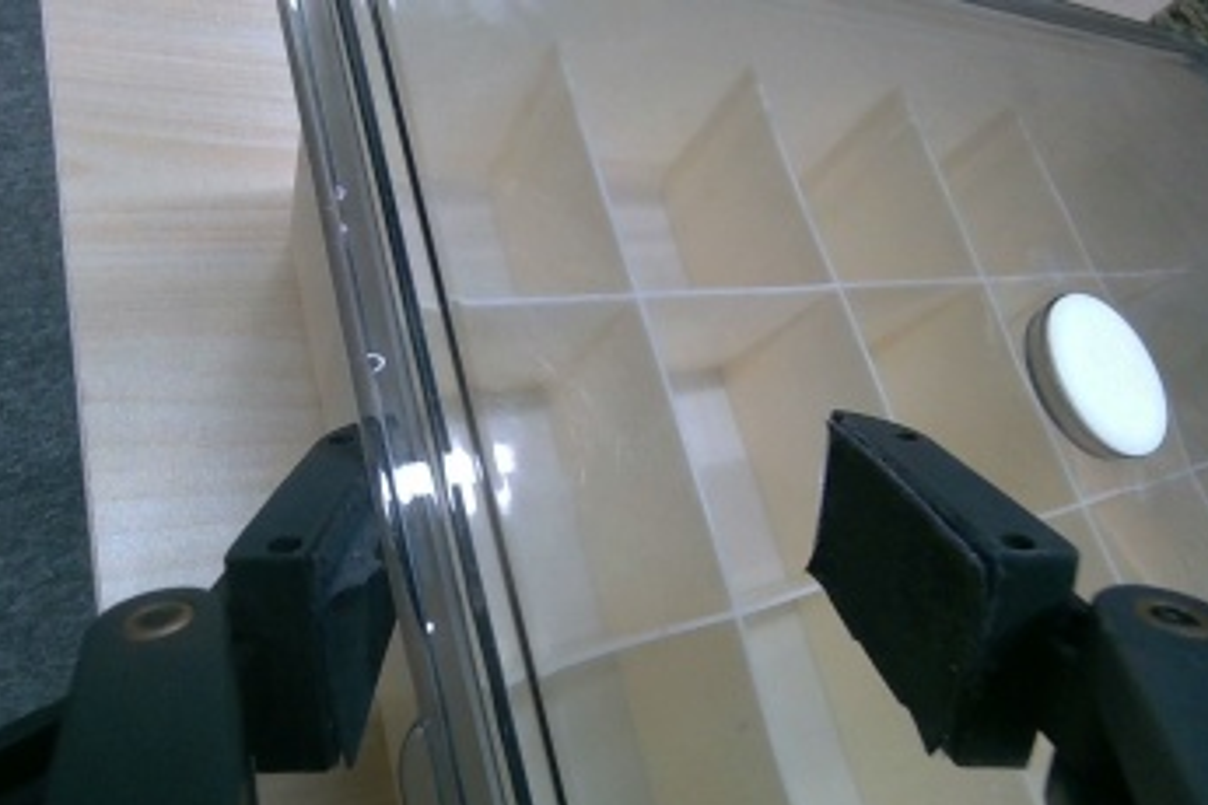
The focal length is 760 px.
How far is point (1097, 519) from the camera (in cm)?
19.4
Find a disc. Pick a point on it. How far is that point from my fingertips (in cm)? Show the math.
Where the fingertips would meet: at (609, 470), depth: about 11.4 cm
Disc: at (1097, 372), depth: about 20.9 cm
Ahead = object depth - fingertip depth = 20.9 - 11.4 = 9.5 cm
Right of the fingertips: about 14.4 cm
Down from the fingertips: about -2.1 cm
Straight-line distance = sqrt(ahead^2 + right^2 + down^2) = sqrt(9.5^2 + 14.4^2 + (-2.1)^2) = 17.4 cm
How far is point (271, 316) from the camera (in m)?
0.171
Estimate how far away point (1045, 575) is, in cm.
6.8
